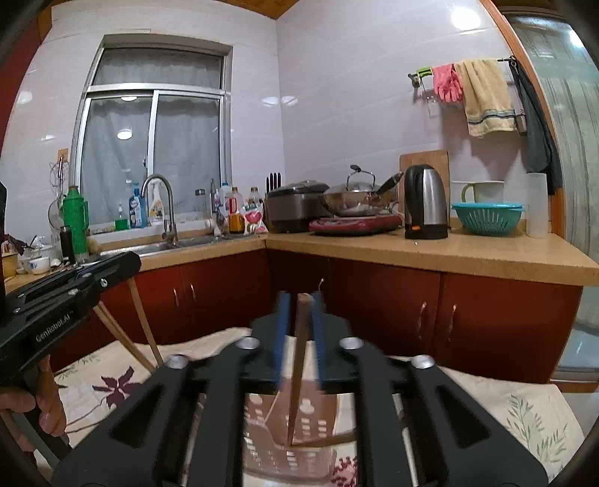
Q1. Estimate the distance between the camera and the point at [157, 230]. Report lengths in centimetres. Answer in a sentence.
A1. The camera is separated from the point at [157, 230] by 116.8 cm.

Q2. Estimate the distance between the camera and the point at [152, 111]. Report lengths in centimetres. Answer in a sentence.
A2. The camera is separated from the point at [152, 111] by 113.3 cm.

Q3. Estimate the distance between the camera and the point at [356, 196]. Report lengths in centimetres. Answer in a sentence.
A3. The camera is separated from the point at [356, 196] by 85.0 cm.

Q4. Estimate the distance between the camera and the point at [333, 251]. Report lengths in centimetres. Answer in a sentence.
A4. The camera is separated from the point at [333, 251] by 69.1 cm.

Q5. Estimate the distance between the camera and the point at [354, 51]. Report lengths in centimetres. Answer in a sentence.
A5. The camera is separated from the point at [354, 51] by 105.5 cm.

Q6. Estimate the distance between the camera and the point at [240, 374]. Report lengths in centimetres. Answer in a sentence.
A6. The camera is separated from the point at [240, 374] by 6.3 cm.

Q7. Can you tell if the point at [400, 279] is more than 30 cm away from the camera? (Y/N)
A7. Y

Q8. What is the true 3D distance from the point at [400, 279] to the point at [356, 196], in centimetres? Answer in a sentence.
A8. Measured in 3D, the distance from the point at [400, 279] to the point at [356, 196] is 41.7 cm.

